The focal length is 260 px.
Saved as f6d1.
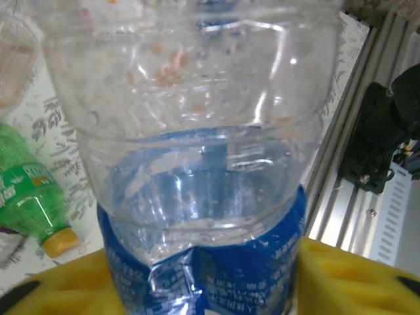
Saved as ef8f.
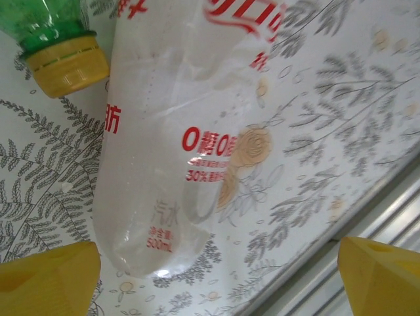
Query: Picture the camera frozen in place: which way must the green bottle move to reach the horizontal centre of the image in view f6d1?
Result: right
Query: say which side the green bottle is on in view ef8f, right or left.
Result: left
